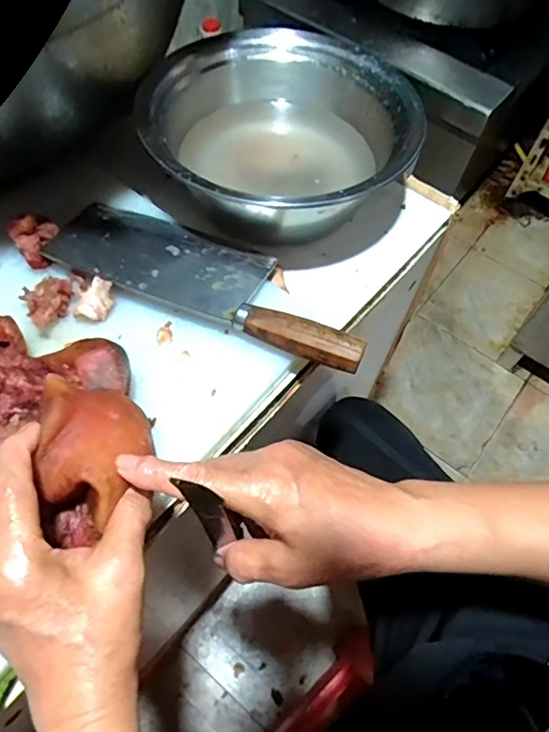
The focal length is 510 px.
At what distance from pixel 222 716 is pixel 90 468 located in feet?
2.541

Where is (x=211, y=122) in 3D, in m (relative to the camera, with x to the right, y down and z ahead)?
(-0.065, -0.252, 0.526)

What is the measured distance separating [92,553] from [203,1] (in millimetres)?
1665

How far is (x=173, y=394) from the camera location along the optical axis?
1.278 feet

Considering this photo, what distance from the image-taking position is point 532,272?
139.0 cm

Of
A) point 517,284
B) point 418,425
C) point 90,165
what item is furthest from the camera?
point 517,284

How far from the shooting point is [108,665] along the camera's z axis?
23.7 cm

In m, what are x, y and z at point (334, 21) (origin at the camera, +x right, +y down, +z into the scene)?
(0.139, -0.797, 1.175)

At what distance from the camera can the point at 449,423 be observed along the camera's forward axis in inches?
44.92

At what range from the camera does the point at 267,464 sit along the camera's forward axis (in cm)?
28.0

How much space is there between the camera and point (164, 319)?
16.66 inches

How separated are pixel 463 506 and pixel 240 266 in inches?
10.60

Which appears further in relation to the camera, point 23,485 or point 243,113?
point 243,113

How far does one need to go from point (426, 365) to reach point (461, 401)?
0.370ft

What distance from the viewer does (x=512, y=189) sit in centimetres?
146.0

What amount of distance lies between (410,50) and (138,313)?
1053 millimetres

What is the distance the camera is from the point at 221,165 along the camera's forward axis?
531mm

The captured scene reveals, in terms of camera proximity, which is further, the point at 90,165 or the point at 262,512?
the point at 90,165

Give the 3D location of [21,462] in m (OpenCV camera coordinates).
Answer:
(-0.129, 0.049, 0.258)

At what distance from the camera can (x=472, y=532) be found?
0.279 meters

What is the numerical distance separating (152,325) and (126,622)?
23.6 centimetres

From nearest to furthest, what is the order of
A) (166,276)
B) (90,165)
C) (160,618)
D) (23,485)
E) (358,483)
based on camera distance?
(23,485) < (358,483) < (166,276) < (90,165) < (160,618)

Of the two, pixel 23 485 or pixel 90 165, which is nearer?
pixel 23 485
